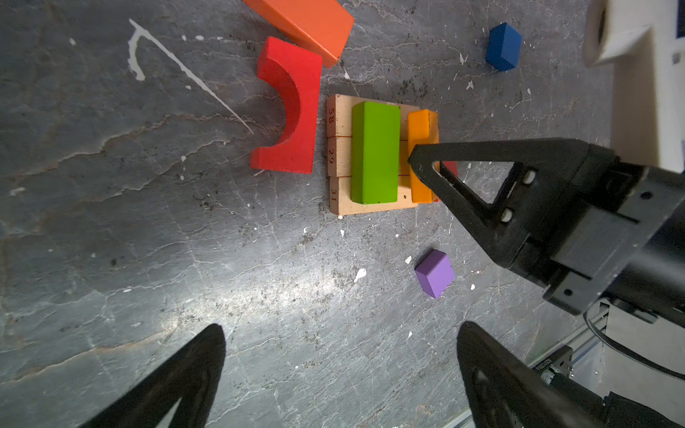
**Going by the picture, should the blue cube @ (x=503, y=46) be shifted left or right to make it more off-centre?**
right

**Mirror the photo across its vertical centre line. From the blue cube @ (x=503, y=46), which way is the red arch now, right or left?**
right

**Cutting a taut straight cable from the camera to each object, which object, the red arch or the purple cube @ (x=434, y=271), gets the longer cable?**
the purple cube

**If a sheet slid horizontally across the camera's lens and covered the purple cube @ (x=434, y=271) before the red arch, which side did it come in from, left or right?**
right

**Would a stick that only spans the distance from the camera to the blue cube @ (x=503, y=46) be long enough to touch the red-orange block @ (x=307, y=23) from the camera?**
yes

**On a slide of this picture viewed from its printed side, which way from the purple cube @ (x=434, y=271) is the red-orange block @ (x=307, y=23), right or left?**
left

